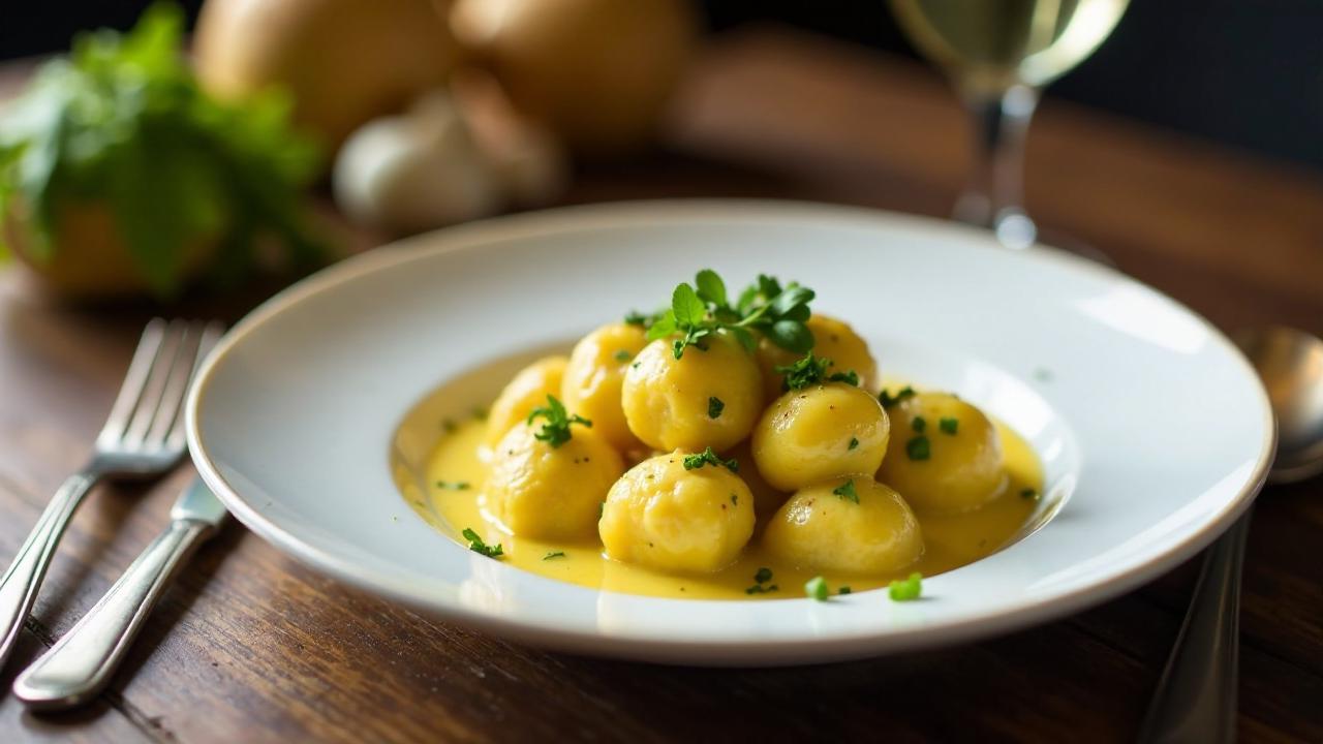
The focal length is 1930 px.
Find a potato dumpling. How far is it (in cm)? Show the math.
Location: (678, 517)
Edge pixels: (604, 517), (751, 517)
Size in pixels = 751 - 604 = 147 px
True size ~ 3.5 cm
Depth = focal length * true size / size in pixels = 1930 * 3.5 / 147 = 46.0 cm
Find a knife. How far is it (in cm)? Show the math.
Location: (119, 611)
Edge pixels: (40, 709), (215, 497)
Size in pixels = sqrt((215 - 40)**2 + (709 - 497)**2) = 275 px
True size ~ 6.2 cm
Depth = focal length * true size / size in pixels = 1930 * 6.2 / 275 = 43.5 cm
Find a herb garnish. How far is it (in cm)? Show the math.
Location: (738, 318)
Edge pixels: (647, 328), (808, 314)
Size in pixels = sqrt((808 - 647)**2 + (328 - 314)**2) = 162 px
True size ~ 4.1 cm
Depth = focal length * true size / size in pixels = 1930 * 4.1 / 162 = 48.8 cm
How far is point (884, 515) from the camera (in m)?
0.455
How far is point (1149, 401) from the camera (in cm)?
51.4
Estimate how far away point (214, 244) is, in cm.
68.0
